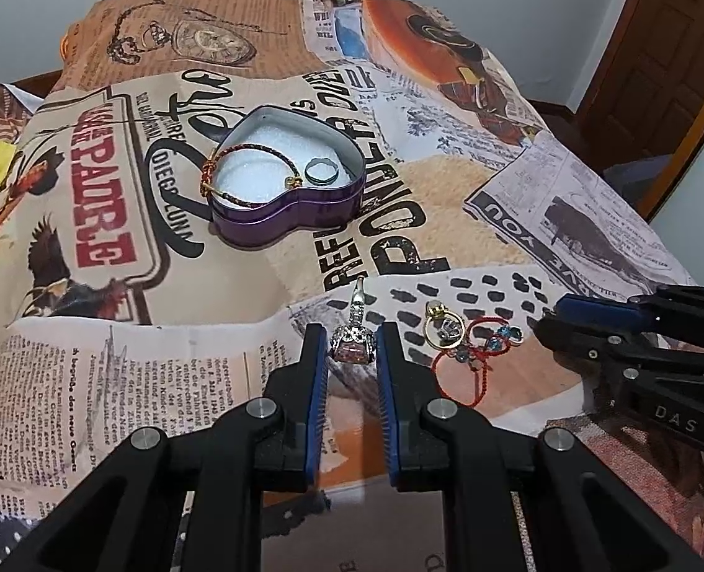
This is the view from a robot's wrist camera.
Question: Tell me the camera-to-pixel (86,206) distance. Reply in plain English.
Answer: Roughly 205 mm.

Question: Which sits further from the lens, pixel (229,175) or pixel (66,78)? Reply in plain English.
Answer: The more distant is pixel (66,78).

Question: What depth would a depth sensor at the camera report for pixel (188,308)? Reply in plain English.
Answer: It's 195 mm away.

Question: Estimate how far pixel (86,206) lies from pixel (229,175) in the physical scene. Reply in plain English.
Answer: I get 104 mm.

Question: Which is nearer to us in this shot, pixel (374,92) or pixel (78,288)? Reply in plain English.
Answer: pixel (78,288)

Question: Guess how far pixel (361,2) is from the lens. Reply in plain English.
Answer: It's roughly 604 mm from the lens.

